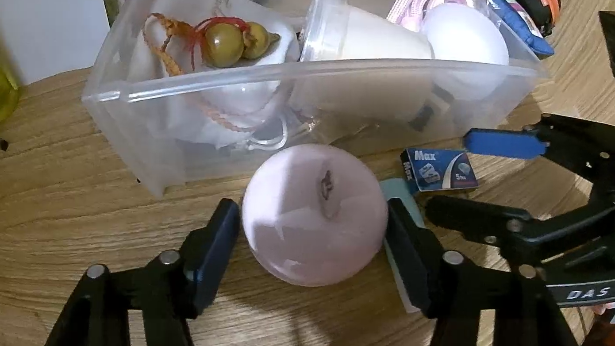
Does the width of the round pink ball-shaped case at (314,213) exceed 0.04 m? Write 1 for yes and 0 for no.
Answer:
1
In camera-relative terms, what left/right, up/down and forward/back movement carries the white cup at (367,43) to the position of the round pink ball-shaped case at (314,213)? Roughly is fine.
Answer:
left by 0.02 m / down by 0.07 m / back by 0.02 m
